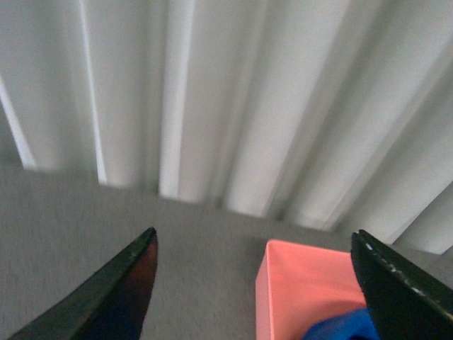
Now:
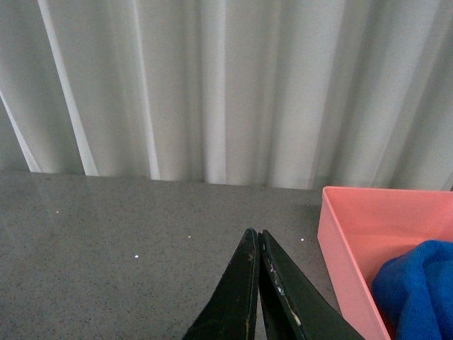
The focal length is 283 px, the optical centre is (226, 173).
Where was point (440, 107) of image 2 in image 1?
[406, 165]
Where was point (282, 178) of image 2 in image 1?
[236, 202]
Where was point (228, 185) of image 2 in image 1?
[179, 200]
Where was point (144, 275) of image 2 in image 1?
hidden
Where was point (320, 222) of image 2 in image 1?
[260, 272]
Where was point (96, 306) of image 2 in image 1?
out of view
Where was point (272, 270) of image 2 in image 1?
on the gripper
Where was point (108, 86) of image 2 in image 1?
[51, 77]
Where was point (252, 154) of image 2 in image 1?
[208, 175]
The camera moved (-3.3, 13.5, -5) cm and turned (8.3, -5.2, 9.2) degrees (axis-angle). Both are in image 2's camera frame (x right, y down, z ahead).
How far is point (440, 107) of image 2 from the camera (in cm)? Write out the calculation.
Same point in image 1: (406, 165)
Lens distortion: small
Without the rotation = (406, 165) rotated by (-8.3, 5.2, -9.2) degrees = (444, 174)
Shift in y = 174 - 107 = 67 px
Pixels from centre = 174 - 173 = 1 px
Depth = (focal length * move down - pixels from centre * move ahead) / shift = (283 * 13.5 - 1 * (-5)) / 67 = (3820.5 - (-5)) / 67 = 3825.5 / 67 = 57.1 cm
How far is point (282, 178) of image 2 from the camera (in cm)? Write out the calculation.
Same point in image 1: (236, 202)
Lens distortion: small
Without the rotation = (236, 202) rotated by (-8.3, 5.2, -9.2) degrees = (270, 240)
Shift in y = 240 - 178 = 62 px
Pixels from centre = 240 - 173 = 67 px
Depth = (focal length * move down - pixels from centre * move ahead) / shift = (283 * 13.5 - 67 * (-5)) / 62 = (3820.5 - (-335)) / 62 = 4155.5 / 62 = 67.0 cm
